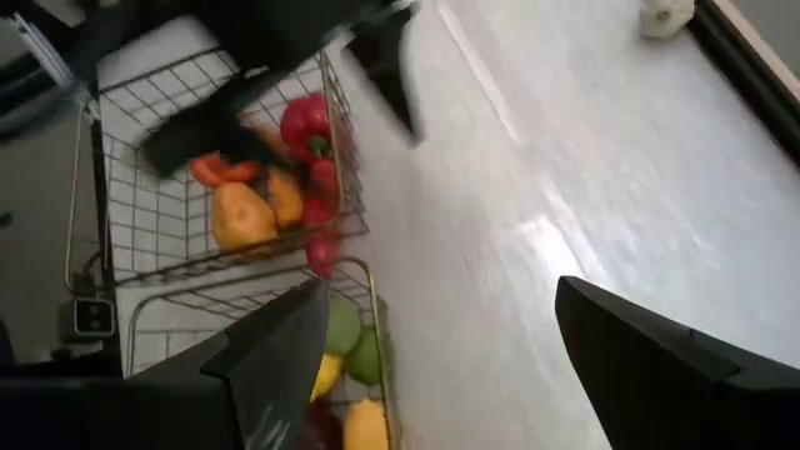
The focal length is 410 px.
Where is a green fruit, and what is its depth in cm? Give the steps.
Location: (343, 311)
Edges: (341, 355), (346, 299)
Apparent size = sqrt((346 - 341)^2 + (355 - 299)^2) = 56 px
Real size ≈ 4.8 cm
Distance from the camera = focal length * real size / apparent size = 410 * 4.8 / 56 = 35.1 cm
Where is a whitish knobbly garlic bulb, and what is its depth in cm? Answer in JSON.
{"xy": [665, 20], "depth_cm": 39.5}
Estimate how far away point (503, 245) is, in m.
0.41
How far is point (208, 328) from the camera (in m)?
0.47
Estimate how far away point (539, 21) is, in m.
0.47
